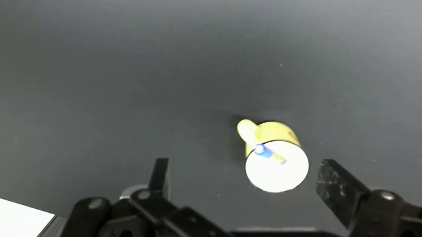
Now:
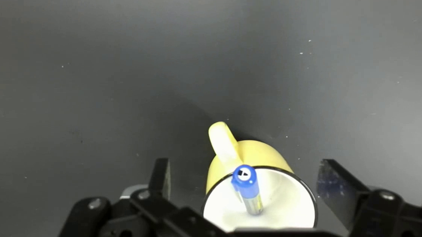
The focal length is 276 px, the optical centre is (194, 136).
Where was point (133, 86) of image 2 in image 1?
[188, 110]
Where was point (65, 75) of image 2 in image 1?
[150, 115]
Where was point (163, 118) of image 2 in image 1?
[211, 123]
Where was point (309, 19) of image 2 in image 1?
[280, 44]
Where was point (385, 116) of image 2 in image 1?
[347, 85]
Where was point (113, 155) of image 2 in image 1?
[188, 151]
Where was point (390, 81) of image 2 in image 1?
[343, 64]
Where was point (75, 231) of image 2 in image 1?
on the gripper
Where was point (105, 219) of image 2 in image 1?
on the gripper
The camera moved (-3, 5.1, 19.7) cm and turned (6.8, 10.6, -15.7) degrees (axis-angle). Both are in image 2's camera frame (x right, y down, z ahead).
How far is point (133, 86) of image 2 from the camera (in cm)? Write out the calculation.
Match in image 1: (188, 110)
Lens distortion: small
With the camera's turn undone = (188, 110) rotated by (-6.8, -10.6, 15.7) degrees = (140, 135)
Shift in y = 135 - 86 = 49 px
Pixels from centre = 135 - 136 = -1 px
Depth = (focal length × move down - pixels from centre × move ahead) / shift = (276 × 5.1 - (-1) × 19.7) / 49 = (1407.6 - (-19.7)) / 49 = 1427.3 / 49 = 29.1 cm
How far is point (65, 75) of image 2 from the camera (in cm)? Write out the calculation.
Match in image 1: (150, 115)
Lens distortion: small
With the camera's turn undone = (150, 115) rotated by (-6.8, -10.6, 15.7) degrees = (100, 129)
Shift in y = 129 - 75 = 54 px
Pixels from centre = 129 - 136 = -7 px
Depth = (focal length × move down - pixels from centre × move ahead) / shift = (276 × 5.1 - (-7) × 19.7) / 54 = (1407.6 - (-137.9)) / 54 = 1545.5 / 54 = 28.6 cm
